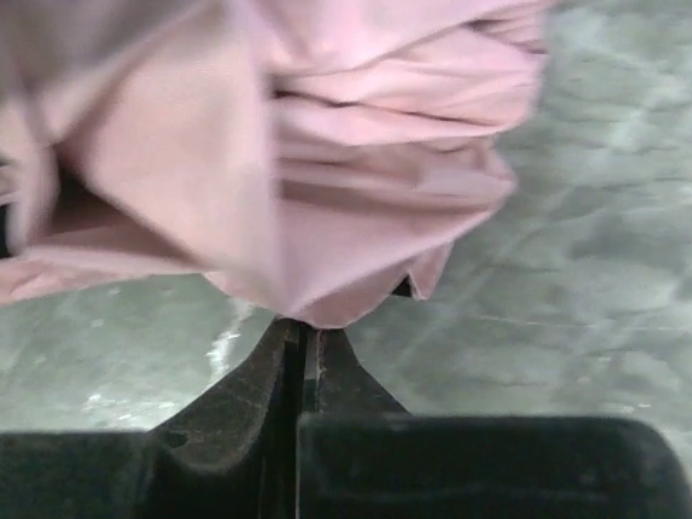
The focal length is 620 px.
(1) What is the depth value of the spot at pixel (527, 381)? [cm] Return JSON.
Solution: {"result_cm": 15.3}
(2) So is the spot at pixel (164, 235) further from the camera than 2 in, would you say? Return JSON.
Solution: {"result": true}
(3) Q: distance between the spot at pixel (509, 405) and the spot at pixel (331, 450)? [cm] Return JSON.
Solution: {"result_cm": 12.9}
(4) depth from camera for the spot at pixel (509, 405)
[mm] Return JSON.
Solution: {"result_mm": 153}
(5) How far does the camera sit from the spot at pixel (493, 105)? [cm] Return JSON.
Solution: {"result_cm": 11.2}
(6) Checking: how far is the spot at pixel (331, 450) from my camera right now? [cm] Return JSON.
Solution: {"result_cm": 3.3}
